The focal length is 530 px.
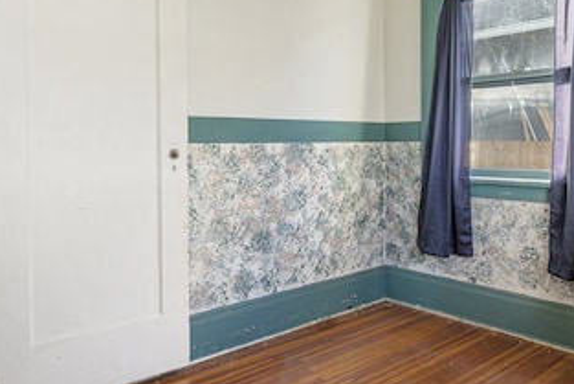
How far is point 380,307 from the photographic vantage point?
12.7 ft

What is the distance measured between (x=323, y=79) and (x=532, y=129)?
4.63ft

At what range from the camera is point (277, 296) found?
3.40 m

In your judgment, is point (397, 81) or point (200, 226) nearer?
point (200, 226)

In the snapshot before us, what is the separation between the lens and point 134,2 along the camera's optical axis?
8.80ft

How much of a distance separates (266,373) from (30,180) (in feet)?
4.85

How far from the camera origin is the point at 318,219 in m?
3.55

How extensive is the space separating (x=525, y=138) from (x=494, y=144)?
0.74 feet

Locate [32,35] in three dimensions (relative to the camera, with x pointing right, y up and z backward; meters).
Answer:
(-1.09, 0.69, -2.46)

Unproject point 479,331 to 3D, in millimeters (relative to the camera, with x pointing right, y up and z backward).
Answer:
(1236, -883, -3279)

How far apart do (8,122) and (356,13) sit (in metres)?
2.30

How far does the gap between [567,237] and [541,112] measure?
31.3 inches

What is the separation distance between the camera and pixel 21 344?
8.38 feet

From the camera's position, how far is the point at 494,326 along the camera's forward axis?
3280mm

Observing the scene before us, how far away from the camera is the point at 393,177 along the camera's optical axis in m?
3.88

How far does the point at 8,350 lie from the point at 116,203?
2.41 ft

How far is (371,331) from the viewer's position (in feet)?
11.2

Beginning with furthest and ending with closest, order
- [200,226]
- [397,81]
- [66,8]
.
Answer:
1. [397,81]
2. [200,226]
3. [66,8]

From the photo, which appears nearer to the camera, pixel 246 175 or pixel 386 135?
pixel 246 175

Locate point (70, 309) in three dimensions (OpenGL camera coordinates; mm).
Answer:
(-958, -521, -2662)

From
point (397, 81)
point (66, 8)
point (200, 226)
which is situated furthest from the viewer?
point (397, 81)

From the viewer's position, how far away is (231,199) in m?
3.16
